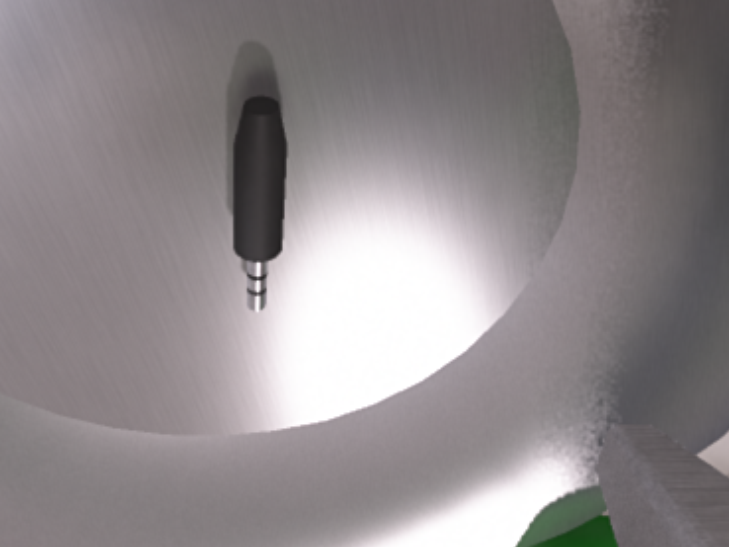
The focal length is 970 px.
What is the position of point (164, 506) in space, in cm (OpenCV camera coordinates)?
(-4.3, 5.0, 20.6)

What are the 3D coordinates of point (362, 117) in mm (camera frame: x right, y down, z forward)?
(0, -24, 151)

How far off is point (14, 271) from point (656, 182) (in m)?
0.110

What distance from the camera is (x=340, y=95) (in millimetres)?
148

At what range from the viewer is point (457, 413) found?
195mm

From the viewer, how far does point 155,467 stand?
7.96 inches

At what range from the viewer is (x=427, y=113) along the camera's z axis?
0.497 ft

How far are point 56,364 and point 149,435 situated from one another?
0.088 ft

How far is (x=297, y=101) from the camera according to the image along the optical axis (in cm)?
14.8

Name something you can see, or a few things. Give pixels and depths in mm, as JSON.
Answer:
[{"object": "plate", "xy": [60, 210], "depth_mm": 159}, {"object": "plug", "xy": [259, 192], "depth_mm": 149}]

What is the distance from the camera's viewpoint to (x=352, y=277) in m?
0.173

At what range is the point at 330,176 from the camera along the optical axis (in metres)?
0.158

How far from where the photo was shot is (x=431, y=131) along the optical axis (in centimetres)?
15.4

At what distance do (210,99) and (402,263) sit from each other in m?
0.047
